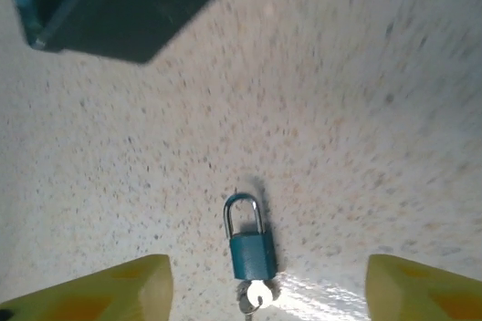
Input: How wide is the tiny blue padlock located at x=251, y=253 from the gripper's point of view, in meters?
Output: about 0.024m
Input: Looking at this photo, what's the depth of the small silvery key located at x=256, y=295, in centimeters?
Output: about 20.1cm
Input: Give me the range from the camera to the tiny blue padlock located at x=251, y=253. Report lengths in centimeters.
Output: about 19.1cm
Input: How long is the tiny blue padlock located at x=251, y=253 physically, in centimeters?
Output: about 4.7cm
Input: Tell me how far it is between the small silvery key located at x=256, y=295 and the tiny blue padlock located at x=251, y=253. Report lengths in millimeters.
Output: about 29mm
